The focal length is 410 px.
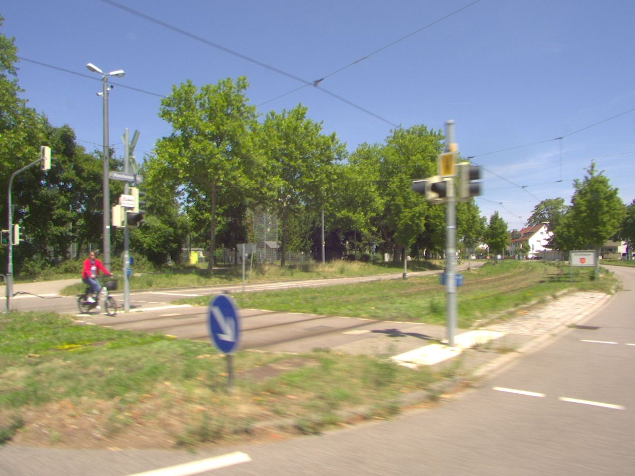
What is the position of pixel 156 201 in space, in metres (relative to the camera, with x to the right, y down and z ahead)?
(-13.92, -3.01, 35.17)

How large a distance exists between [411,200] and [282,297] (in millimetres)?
13336

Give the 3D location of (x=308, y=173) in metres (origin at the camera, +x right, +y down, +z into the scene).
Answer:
(-0.76, -5.28, 35.14)

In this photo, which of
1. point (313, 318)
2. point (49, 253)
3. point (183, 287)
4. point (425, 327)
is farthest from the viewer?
point (49, 253)

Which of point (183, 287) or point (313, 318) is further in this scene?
point (183, 287)

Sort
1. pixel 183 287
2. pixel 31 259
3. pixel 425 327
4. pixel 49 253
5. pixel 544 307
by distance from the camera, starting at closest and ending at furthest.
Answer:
1. pixel 425 327
2. pixel 544 307
3. pixel 183 287
4. pixel 31 259
5. pixel 49 253

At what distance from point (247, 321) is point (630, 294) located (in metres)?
16.8

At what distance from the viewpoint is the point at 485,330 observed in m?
8.71

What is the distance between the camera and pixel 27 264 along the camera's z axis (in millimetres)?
27483

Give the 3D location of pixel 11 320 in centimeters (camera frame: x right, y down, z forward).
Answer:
(-708, 185, 926)

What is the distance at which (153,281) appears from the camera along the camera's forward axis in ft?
73.8

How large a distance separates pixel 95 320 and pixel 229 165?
16.3m

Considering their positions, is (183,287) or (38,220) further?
(38,220)

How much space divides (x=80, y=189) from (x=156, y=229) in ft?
21.8

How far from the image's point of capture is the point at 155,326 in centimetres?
924

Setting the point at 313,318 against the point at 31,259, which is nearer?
the point at 313,318

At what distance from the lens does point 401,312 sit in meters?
11.4

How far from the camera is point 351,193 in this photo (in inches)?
1705

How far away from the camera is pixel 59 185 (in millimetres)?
33643

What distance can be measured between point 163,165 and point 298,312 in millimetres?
17130

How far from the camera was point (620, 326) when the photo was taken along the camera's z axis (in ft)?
30.9

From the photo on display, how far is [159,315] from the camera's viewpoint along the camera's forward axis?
1097cm

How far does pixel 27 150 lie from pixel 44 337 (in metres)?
18.9
